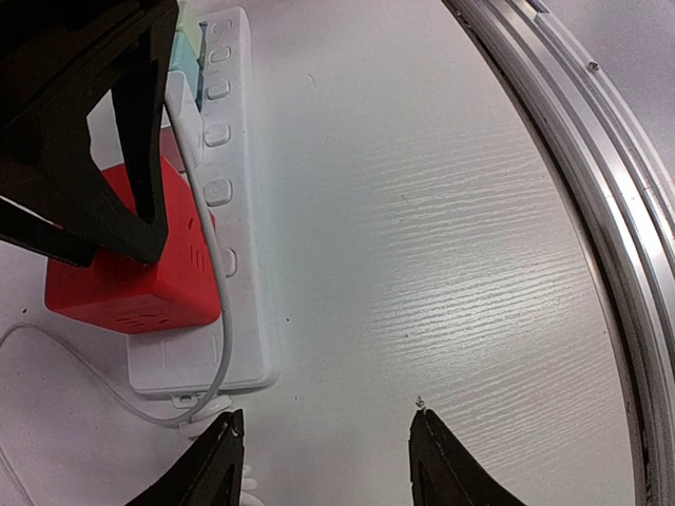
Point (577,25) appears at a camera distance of 27 cm.
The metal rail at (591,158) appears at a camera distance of 21 cm.
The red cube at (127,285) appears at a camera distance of 11 cm.
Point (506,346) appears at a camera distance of 18 cm.
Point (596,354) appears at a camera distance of 17 cm.
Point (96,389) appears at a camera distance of 18 cm.
